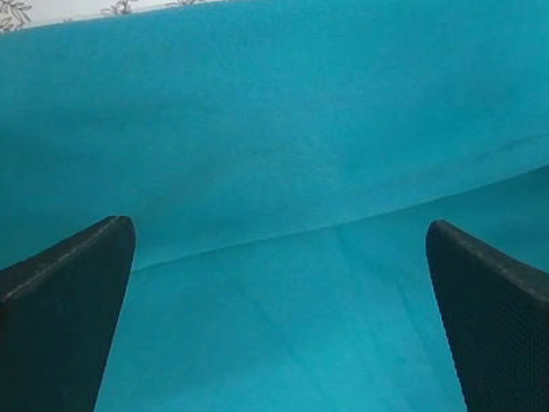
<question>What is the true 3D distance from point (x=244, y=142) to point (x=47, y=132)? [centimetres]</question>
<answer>7.9 cm.</answer>
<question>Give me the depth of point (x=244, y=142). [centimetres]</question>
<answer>22.7 cm.</answer>
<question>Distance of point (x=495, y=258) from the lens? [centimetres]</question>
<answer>11.1 cm.</answer>
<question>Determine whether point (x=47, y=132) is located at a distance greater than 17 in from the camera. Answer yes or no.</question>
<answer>No.</answer>
